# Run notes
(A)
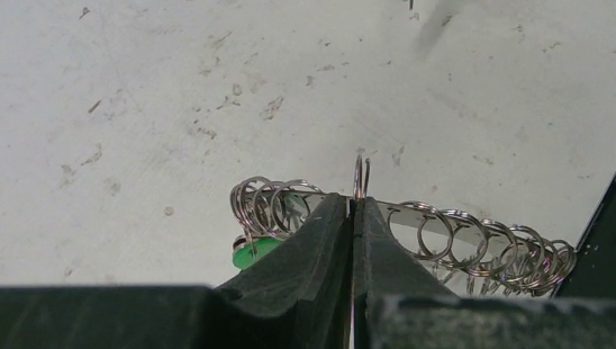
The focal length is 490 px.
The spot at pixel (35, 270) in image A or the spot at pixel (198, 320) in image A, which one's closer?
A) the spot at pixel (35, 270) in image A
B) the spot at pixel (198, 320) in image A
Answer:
B
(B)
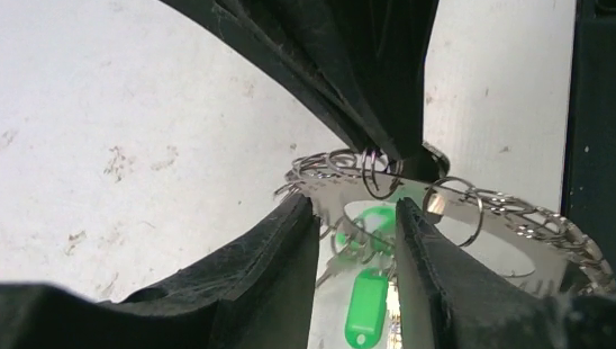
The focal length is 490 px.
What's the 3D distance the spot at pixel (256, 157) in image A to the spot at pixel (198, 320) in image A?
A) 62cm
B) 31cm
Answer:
B
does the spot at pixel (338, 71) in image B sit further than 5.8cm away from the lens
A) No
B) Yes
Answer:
B
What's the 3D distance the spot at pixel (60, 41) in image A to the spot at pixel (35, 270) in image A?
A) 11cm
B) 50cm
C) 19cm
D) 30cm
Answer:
C
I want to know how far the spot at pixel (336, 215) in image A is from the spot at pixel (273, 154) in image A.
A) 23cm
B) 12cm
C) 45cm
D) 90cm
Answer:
A
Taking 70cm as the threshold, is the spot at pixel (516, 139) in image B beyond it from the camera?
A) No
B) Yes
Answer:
A
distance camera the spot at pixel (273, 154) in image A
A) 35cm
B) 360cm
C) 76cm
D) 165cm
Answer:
A
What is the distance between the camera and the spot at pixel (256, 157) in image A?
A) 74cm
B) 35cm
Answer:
B
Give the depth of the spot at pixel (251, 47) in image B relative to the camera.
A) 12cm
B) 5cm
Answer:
A
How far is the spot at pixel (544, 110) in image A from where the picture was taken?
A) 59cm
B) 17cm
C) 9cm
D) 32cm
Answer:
D
